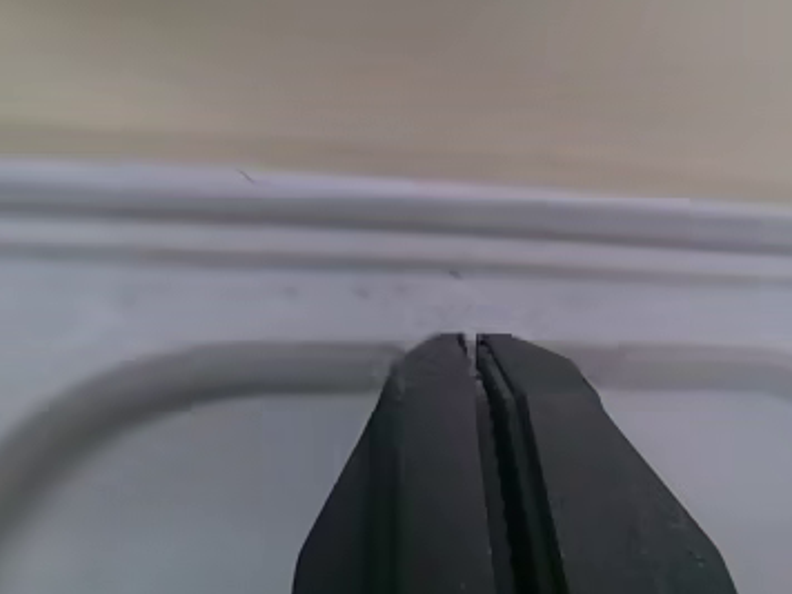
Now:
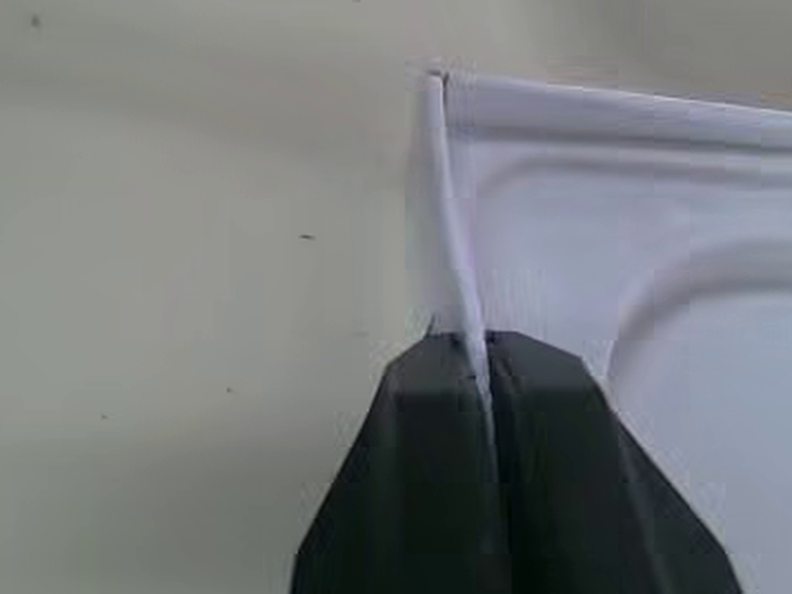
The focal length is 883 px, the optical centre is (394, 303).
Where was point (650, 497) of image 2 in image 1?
on the gripper
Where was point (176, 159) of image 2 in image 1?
out of view
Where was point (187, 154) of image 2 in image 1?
out of view
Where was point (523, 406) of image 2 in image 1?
on the gripper
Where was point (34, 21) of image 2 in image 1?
out of view
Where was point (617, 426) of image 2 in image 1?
on the gripper
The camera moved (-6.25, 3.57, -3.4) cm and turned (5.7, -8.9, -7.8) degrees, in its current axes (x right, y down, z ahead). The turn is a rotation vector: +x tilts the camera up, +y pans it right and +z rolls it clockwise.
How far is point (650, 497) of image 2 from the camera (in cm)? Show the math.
Same point in image 1: it moves with the camera, so can't triangulate
Estimated depth ≈ 6.8 cm
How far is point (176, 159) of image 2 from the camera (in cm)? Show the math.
Same point in image 1: out of view, so can't triangulate
Estimated depth ≈ 12.3 cm
